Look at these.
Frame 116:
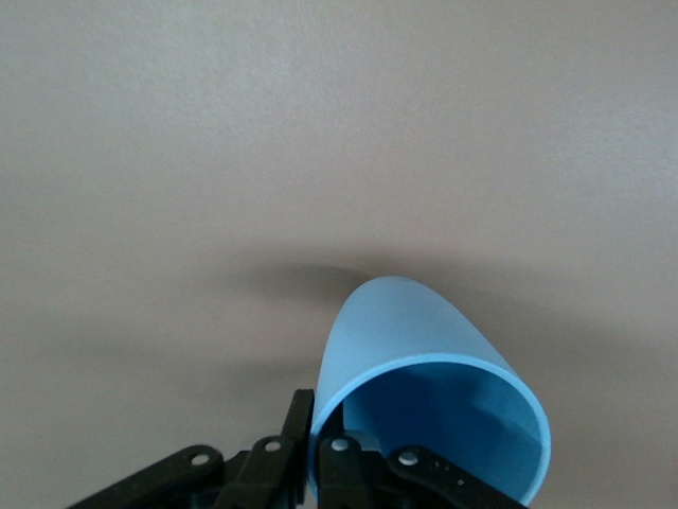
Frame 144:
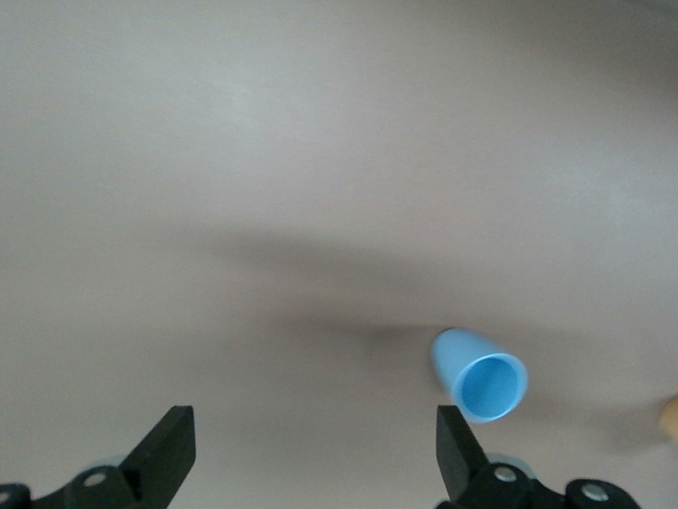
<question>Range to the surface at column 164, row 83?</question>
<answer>0.413 m</answer>
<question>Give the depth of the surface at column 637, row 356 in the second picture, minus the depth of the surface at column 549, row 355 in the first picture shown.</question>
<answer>0.324 m</answer>
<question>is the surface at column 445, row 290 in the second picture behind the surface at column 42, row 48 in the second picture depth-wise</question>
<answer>yes</answer>
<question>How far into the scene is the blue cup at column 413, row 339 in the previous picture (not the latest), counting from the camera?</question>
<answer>0.128 m</answer>
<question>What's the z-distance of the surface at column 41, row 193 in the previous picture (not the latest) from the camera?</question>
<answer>0.221 m</answer>
